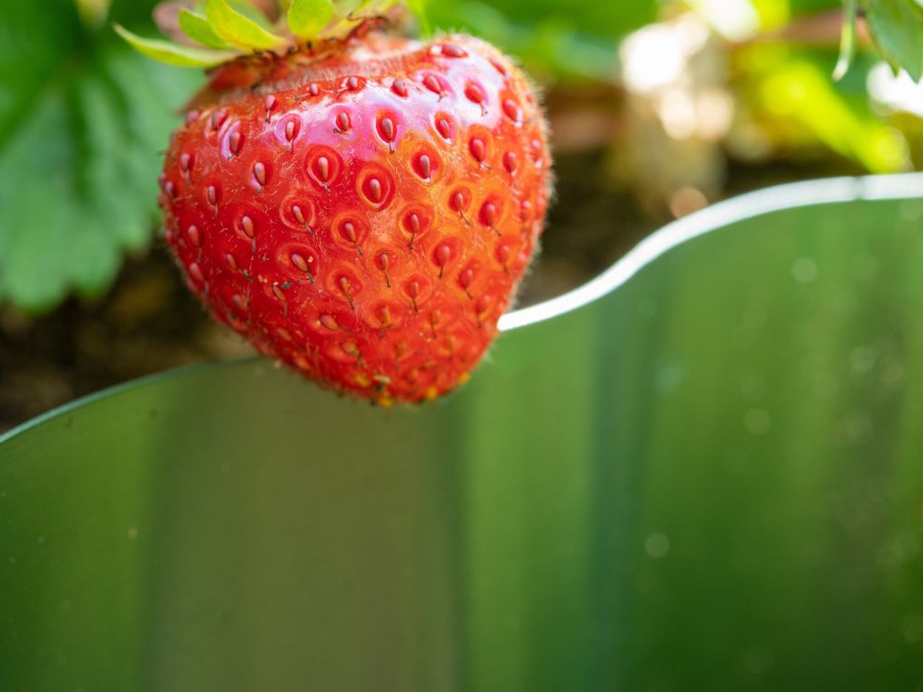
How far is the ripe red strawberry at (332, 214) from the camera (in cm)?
25.6
